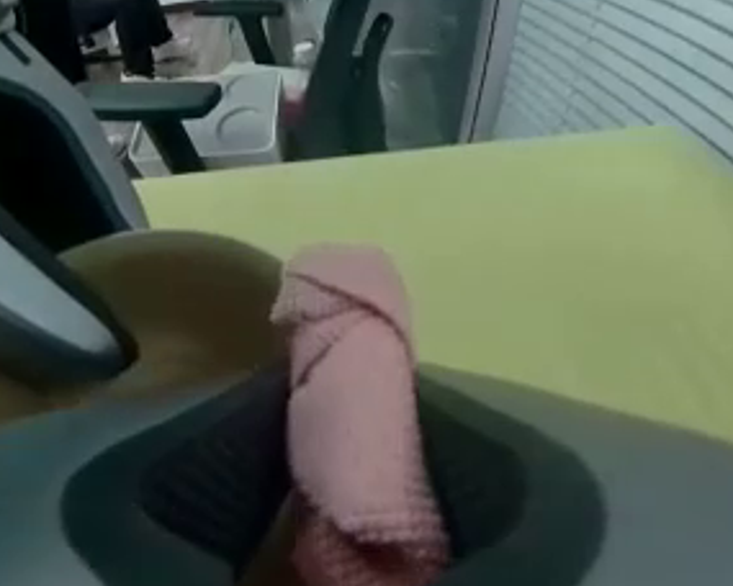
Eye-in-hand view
<question>Estimate the real-world distance between the point at (x=510, y=29) and the point at (x=489, y=366). (in centimetres)</question>
<answer>52.7</answer>
<question>Give me the depth of the point at (x=507, y=52). (in centimetres)</question>
<answer>49.0</answer>
<question>How far does the camera sit from the point at (x=11, y=286) (centimetres)?</question>
<answer>7.9</answer>
